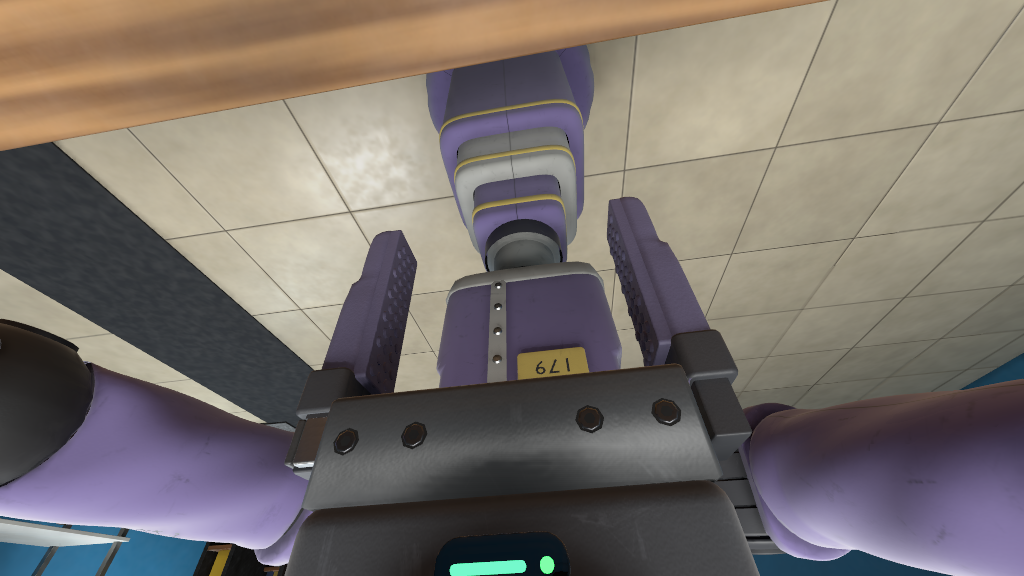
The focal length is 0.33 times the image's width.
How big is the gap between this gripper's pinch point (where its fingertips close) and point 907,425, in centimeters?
18.6

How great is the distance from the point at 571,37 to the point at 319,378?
1.081ft

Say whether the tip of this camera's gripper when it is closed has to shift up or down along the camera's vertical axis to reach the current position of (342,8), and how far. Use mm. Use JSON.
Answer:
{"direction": "up", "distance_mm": 196}

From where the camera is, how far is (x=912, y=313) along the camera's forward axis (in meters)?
2.020

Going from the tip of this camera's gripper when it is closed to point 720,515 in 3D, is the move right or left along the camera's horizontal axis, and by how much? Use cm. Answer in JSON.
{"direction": "right", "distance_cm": 3.1}

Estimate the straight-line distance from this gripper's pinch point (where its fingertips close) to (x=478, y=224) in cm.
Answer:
43.6

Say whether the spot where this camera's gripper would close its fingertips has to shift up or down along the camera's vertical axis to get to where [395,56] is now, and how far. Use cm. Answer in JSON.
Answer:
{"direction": "up", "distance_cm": 17.5}

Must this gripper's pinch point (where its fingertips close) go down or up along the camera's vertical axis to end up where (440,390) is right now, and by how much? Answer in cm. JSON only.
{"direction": "down", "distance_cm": 3.9}

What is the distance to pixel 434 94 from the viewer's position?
892 mm

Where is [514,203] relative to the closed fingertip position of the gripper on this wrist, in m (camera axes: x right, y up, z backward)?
(0.006, 0.107, -0.426)

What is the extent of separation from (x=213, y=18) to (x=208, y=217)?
55.06 inches

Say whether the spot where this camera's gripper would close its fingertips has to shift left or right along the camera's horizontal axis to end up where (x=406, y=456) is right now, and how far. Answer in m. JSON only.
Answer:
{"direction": "left", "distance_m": 0.016}

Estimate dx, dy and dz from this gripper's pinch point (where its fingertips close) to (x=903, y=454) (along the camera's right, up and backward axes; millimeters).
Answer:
(163, -88, -24)

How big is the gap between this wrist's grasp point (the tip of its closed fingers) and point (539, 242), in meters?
0.418

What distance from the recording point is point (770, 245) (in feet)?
5.208

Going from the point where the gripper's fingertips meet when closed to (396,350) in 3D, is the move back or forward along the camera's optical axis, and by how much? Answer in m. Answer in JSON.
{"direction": "back", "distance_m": 0.021}

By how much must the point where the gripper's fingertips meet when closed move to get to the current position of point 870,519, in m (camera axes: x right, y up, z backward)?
(0.166, -0.125, -0.040)

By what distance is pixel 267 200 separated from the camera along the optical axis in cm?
132.1

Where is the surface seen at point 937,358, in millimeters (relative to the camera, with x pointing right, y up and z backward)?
(2785, -461, -2428)

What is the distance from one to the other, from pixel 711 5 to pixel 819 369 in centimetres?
299.8
